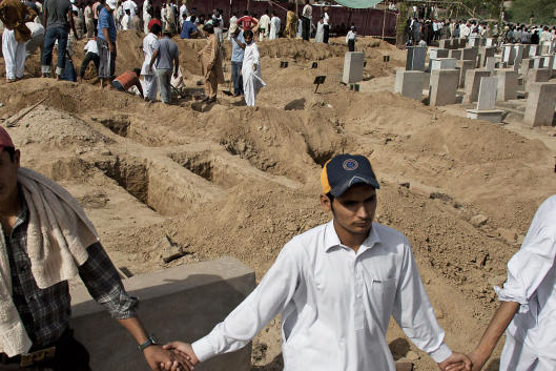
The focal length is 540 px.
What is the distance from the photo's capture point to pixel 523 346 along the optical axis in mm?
2630

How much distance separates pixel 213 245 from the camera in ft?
16.6

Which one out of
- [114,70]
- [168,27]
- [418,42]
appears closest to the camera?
[114,70]

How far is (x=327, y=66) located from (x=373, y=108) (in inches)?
310

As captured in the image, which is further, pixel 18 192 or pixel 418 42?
pixel 418 42

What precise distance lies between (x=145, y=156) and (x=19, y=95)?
403 cm

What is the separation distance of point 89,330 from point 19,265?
506mm

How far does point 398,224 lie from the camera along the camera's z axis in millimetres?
5191

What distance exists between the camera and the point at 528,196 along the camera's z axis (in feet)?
24.5

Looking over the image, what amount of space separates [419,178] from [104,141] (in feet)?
16.8

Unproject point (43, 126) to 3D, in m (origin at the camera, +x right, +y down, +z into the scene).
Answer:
(-3.60, -0.90, 8.12)

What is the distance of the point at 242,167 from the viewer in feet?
24.6

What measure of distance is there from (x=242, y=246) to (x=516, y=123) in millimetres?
8896

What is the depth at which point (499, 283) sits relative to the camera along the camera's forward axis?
4.93 m

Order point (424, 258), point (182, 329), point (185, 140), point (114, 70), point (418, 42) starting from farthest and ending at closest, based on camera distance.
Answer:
point (418, 42) > point (114, 70) > point (185, 140) > point (424, 258) > point (182, 329)

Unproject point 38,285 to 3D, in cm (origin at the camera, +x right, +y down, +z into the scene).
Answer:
(-83, 35, 182)

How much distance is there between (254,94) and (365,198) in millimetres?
11016

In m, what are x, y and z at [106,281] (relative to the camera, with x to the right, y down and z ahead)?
(-0.66, 0.37, 2.03)

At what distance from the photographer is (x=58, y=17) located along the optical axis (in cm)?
1086

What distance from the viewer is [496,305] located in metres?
4.55

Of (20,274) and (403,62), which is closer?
(20,274)

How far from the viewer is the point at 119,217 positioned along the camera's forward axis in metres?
5.95

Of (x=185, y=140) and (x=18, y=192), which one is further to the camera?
(x=185, y=140)
